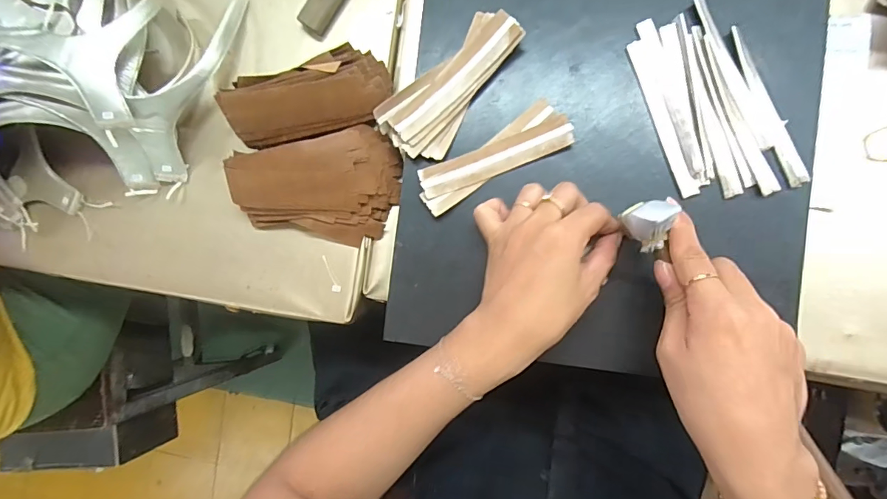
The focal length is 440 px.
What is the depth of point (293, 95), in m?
0.340
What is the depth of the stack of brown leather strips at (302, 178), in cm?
36.7
